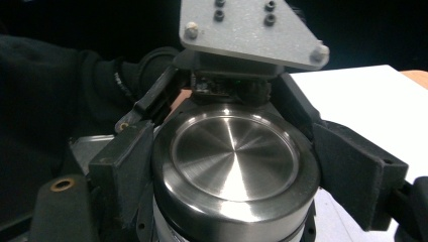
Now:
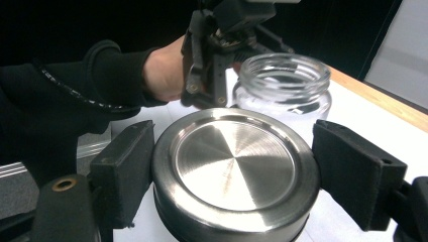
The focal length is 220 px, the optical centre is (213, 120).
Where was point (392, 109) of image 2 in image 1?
out of view
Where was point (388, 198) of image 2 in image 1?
on the gripper
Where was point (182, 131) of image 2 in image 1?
moved
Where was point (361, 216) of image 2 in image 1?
on the gripper
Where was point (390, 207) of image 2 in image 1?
on the gripper
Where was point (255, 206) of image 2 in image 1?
moved
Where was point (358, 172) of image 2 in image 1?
on the gripper
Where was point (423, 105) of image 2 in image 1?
out of view
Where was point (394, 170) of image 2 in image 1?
on the gripper
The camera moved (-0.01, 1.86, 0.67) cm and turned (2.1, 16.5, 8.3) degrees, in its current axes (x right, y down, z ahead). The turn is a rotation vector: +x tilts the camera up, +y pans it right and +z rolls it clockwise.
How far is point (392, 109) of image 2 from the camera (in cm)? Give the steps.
In image 1: out of view, so can't triangulate
Depth ≈ 47.2 cm
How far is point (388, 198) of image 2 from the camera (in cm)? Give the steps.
In image 1: it moves with the camera, so can't triangulate
Depth ≈ 6.5 cm
